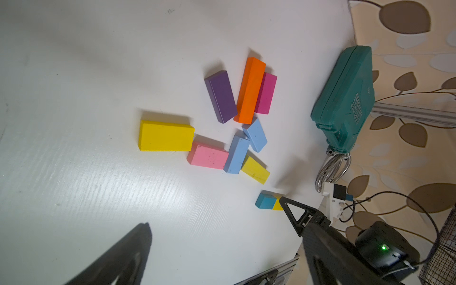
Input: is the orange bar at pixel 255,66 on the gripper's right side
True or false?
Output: true
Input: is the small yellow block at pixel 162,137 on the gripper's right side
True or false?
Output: false
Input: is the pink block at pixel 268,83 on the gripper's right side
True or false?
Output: true
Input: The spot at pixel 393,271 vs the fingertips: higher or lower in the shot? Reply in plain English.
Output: The spot at pixel 393,271 is lower in the shot.
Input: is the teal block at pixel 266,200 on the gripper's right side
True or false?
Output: true
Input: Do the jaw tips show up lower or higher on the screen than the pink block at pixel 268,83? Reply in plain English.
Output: The jaw tips are lower in the image.
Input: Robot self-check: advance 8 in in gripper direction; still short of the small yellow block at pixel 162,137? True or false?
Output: false
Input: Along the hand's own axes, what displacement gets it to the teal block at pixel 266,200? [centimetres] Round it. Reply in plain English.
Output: Using the gripper's own axes, the move from the fingertips to the teal block at pixel 266,200 is 9 cm right, 19 cm down and 21 cm forward.
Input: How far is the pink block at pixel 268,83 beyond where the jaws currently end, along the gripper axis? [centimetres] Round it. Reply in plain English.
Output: In the pointing direction, the distance still to close between the jaws and the pink block at pixel 268,83 is 20 cm.
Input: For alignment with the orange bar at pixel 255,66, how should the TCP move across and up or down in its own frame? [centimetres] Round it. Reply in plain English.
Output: The sideways and vertical offset from the gripper's axis to the orange bar at pixel 255,66 is 4 cm right and 7 cm up.
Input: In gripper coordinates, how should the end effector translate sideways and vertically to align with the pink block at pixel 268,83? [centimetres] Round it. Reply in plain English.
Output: To line the gripper up with the pink block at pixel 268,83 in its own frame, it should move 7 cm right and 5 cm up.
